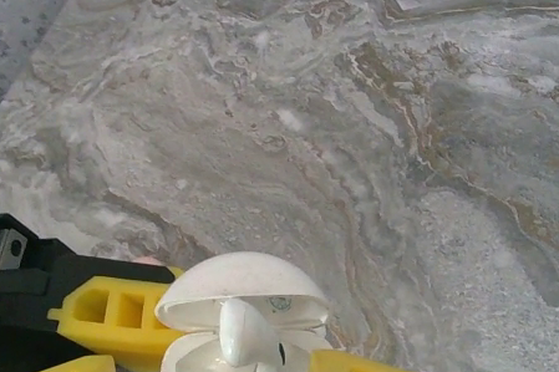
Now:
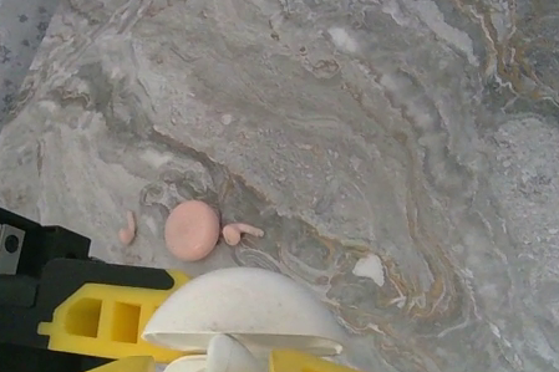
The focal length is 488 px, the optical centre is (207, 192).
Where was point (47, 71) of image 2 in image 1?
[3, 132]
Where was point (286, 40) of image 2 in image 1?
[239, 117]
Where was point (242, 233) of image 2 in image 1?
hidden
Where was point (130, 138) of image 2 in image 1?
[84, 198]
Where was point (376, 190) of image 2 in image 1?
[318, 250]
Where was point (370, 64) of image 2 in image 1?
[313, 141]
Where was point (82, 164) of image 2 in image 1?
[32, 222]
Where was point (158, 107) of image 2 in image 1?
[115, 171]
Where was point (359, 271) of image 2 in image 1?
hidden
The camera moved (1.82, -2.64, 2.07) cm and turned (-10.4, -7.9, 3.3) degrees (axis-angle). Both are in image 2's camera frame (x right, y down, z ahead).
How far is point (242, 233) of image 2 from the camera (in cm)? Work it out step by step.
In image 1: hidden, so can't triangulate
Depth by eye ≈ 38.2 cm
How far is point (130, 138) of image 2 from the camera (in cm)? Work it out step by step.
In image 1: (84, 198)
Lens distortion: small
With the camera's turn undone = (84, 198) rotated by (10.4, 7.9, -3.3) degrees = (151, 115)
Parallax in y = 115 − 138 = -23 px
Pixels from centre = 115 − 192 = -77 px
Depth = (focal length × move down − pixels from centre × move ahead) / parallax = (488 × (-2.64) − (-77) × 2.07) / (-23) = (-1288.32 − (-159.39)) / (-23) = -1128.93 / (-23) = 49.1 cm
